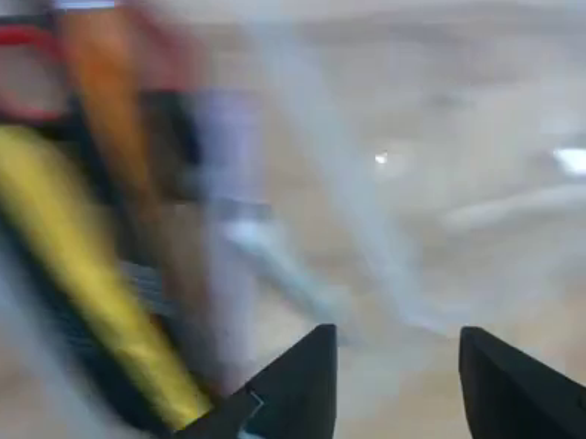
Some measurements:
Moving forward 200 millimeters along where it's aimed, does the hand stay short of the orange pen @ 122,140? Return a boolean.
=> false
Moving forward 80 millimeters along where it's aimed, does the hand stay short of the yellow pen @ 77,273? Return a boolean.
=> false
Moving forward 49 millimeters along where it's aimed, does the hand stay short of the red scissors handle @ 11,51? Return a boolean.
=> true
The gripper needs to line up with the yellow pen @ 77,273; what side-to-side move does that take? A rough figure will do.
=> Estimate: 4 inches to the left.
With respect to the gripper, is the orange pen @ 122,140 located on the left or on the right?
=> Left!
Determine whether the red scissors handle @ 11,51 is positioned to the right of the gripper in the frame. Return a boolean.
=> false
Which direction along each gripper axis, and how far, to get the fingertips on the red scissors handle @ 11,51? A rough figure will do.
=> You'd move 5 inches to the left, 3 inches up and 3 inches forward.
